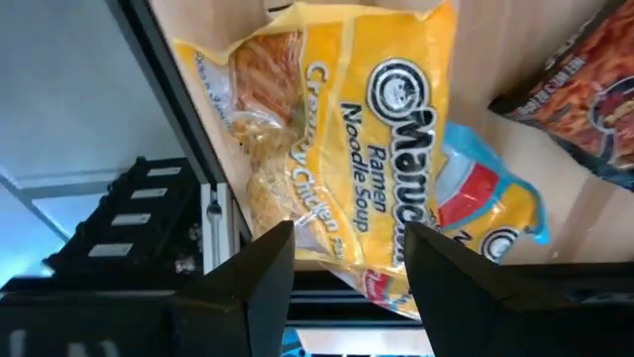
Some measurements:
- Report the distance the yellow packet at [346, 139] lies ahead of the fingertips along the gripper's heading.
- 2.6 centimetres
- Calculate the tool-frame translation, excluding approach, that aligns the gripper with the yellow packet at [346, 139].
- left 0.1 centimetres, up 2.7 centimetres
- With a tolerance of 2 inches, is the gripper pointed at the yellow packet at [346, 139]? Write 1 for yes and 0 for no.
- 1
